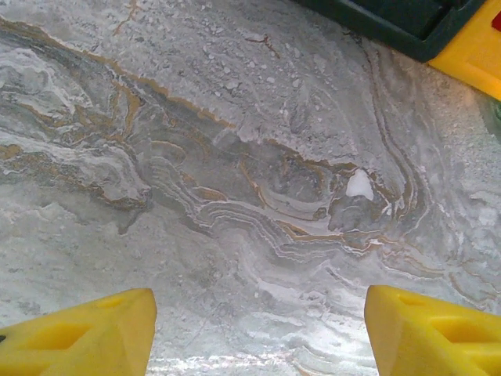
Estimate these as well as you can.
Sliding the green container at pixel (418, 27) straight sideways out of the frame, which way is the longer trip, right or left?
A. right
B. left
B
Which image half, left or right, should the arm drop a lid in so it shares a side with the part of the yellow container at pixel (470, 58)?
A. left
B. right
B
